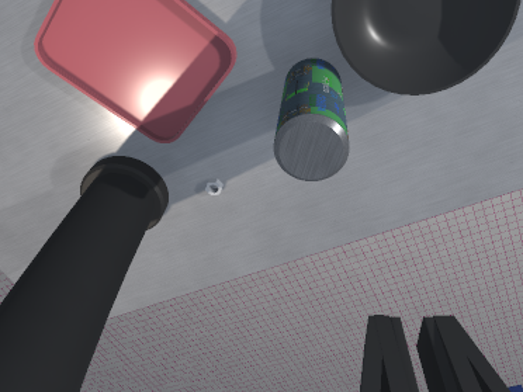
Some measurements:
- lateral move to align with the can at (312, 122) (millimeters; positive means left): 14
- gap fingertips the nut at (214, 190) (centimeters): 40.5
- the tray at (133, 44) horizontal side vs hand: left
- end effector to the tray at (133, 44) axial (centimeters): 34.6
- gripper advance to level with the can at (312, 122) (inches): 8.2
